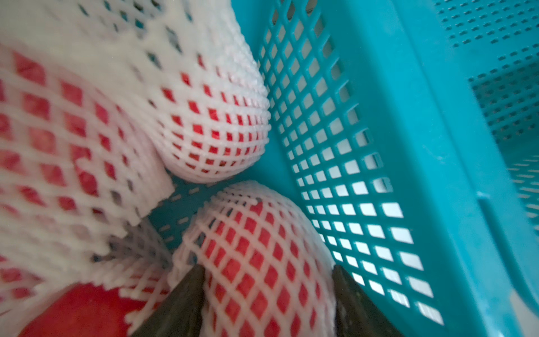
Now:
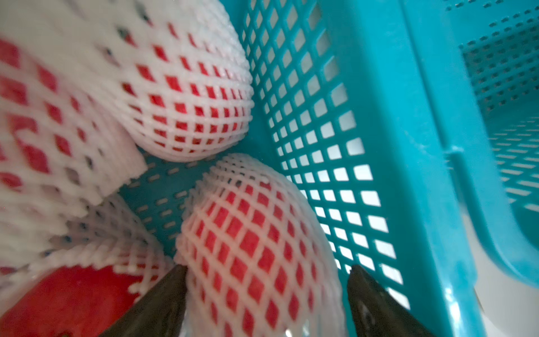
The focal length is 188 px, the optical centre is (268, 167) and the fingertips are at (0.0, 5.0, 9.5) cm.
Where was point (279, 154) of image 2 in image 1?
[295, 171]
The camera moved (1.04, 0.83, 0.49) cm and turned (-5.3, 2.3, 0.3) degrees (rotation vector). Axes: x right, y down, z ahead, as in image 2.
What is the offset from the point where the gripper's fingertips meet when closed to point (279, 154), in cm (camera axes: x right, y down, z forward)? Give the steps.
Match in image 1: (295, 171)
Lens distortion: small
Without the rotation = (295, 171) rotated by (5.3, -2.3, -0.3) degrees = (287, 153)
Shift in x = 287 − 279 = 8 px, too small to triangulate
Depth by eye ≈ 15.2 cm
Right of the camera = (x − centre x) × depth ÷ focal length = (279 − 268) × 15.2 ÷ 188 = 0.9 cm
Down from the camera = (y − centre y) × depth ÷ focal length = (154 − 167) × 15.2 ÷ 188 = -1.1 cm
From the fingertips = (right, down, depth) − fingertips = (0.9, -1.1, 15.2) − (0.0, 5.0, 9.5) = (0.9, -6.1, 5.7) cm
Between the fingers? no
